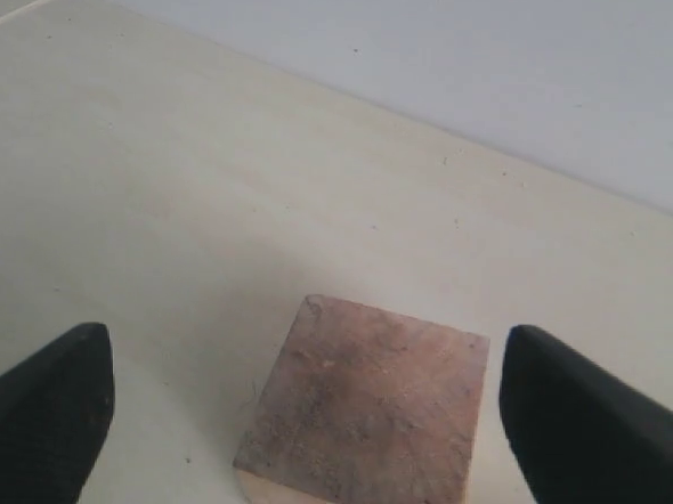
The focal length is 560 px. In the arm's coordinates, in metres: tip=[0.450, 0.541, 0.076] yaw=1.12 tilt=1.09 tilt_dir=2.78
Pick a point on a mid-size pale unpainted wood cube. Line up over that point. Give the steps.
Mid-size pale unpainted wood cube: at (365, 403)
Spot straight below the gripper: (325, 432)
Error right in the picture ≈ 0.012 m
Error up in the picture ≈ 0.008 m
Picture right, in the arm's axes = (cos(yaw), sin(yaw)) = (cos(1.12), sin(1.12)) = (0.436, 0.900)
Picture up, in the arm's axes = (-sin(yaw), cos(yaw)) = (-0.900, 0.436)
Move = error right × picture right + error up × picture up = 0.012 × (0.436, 0.900) + 0.008 × (-0.900, 0.436) = (-0.002, 0.014) m
Goal = tip + move = (0.450, 0.541) + (-0.002, 0.014) = (0.448, 0.555) m
Distance to move = √((-0.002)² + 0.014²) = 0.014 m
Lined up already (within 0.02 m)? 0.014 < 0.02, so yes
